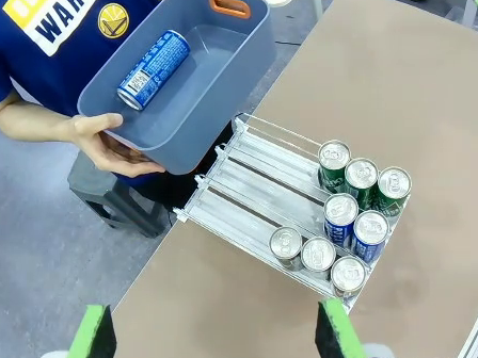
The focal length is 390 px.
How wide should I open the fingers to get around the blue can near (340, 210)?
roughly 0.043 m
